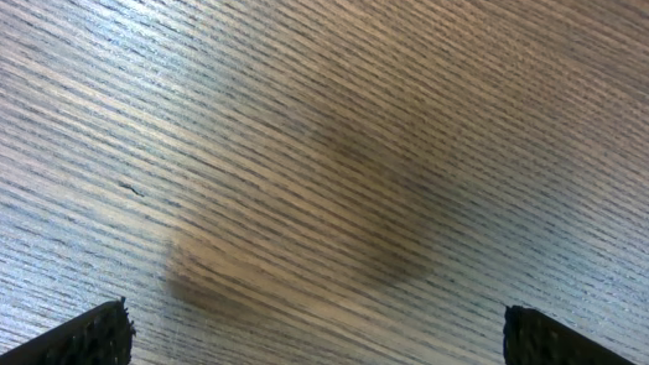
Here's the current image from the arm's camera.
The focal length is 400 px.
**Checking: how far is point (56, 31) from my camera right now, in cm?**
~10.1 centimeters

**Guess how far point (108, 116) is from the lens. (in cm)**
~10.5 centimeters

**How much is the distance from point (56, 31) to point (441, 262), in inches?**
~4.7 inches

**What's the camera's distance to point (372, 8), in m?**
~0.105 meters

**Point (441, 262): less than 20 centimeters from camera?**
yes

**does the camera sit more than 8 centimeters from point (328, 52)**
yes

